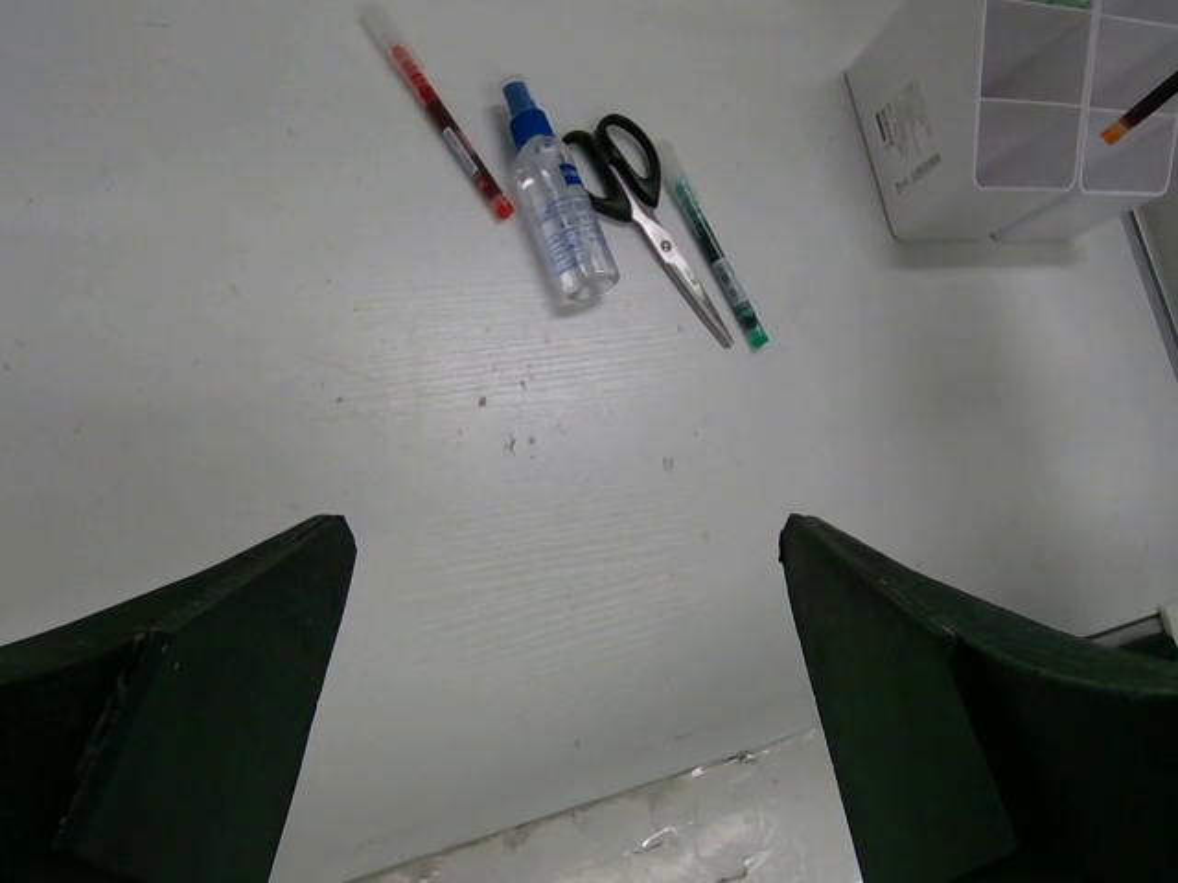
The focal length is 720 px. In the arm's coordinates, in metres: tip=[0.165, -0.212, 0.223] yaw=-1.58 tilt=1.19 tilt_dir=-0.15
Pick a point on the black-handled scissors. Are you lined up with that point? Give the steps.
Black-handled scissors: pixel (632, 192)
Spot straight below the gripper: (431, 601)
Offset right in the picture ≈ 0.103 m
Offset up in the picture ≈ 0.243 m
Picture right, in the arm's axes = (cos(yaw), sin(yaw)) = (cos(-1.58), sin(-1.58)) = (-0.009, -1.000)
Picture up, in the arm's axes = (-sin(yaw), cos(yaw)) = (1.000, -0.009)
Move = offset right × picture right + offset up × picture up = 0.103 × (-0.009, -1.000) + 0.243 × (1.000, -0.009) = (0.242, -0.105) m
New position = tip + move = (0.165, -0.212) + (0.242, -0.105) = (0.407, -0.317) m
Distance to move = √(0.242² + (-0.105)²) = 0.264 m
Lined up (within 0.02 m)? 0.264 ≥ 0.02, so no
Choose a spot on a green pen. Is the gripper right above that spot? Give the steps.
Green pen: pixel (676, 183)
Spot straight below the gripper: (431, 601)
Offset right in the picture ≈ 0.133 m
Offset up in the picture ≈ 0.256 m
Picture right, in the arm's axes = (cos(yaw), sin(yaw)) = (cos(-1.58), sin(-1.58)) = (-0.009, -1.000)
Picture up, in the arm's axes = (-sin(yaw), cos(yaw)) = (1.000, -0.009)
Move = offset right × picture right + offset up × picture up = 0.133 × (-0.009, -1.000) + 0.256 × (1.000, -0.009) = (0.255, -0.135) m
New position = tip + move = (0.165, -0.212) + (0.255, -0.135) = (0.420, -0.347) m
Distance to move = √(0.255² + (-0.135)²) = 0.289 m
Lined up (within 0.02 m)? 0.289 ≥ 0.02, so no
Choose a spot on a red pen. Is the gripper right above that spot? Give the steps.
Red pen: pixel (472, 170)
Spot straight below the gripper: (431, 601)
Offset right in the picture ≈ 0.006 m
Offset up in the picture ≈ 0.233 m
Picture right, in the arm's axes = (cos(yaw), sin(yaw)) = (cos(-1.58), sin(-1.58)) = (-0.009, -1.000)
Picture up, in the arm's axes = (-sin(yaw), cos(yaw)) = (1.000, -0.009)
Move = offset right × picture right + offset up × picture up = 0.006 × (-0.009, -1.000) + 0.233 × (1.000, -0.009) = (0.233, -0.008) m
New position = tip + move = (0.165, -0.212) + (0.233, -0.008) = (0.398, -0.220) m
Distance to move = √(0.233² + (-0.008)²) = 0.233 m
Lined up (within 0.02 m)? 0.233 ≥ 0.02, so no
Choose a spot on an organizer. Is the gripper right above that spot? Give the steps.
Organizer: pixel (947, 83)
Spot straight below the gripper: (431, 601)
Offset right in the picture ≈ 0.284 m
Offset up in the picture ≈ 0.316 m
Picture right, in the arm's axes = (cos(yaw), sin(yaw)) = (cos(-1.58), sin(-1.58)) = (-0.009, -1.000)
Picture up, in the arm's axes = (-sin(yaw), cos(yaw)) = (1.000, -0.009)
Move = offset right × picture right + offset up × picture up = 0.284 × (-0.009, -1.000) + 0.316 × (1.000, -0.009) = (0.313, -0.287) m
New position = tip + move = (0.165, -0.212) + (0.313, -0.287) = (0.478, -0.499) m
Distance to move = √(0.313² + (-0.287)²) = 0.425 m
Lined up (within 0.02 m)? 0.425 ≥ 0.02, so no
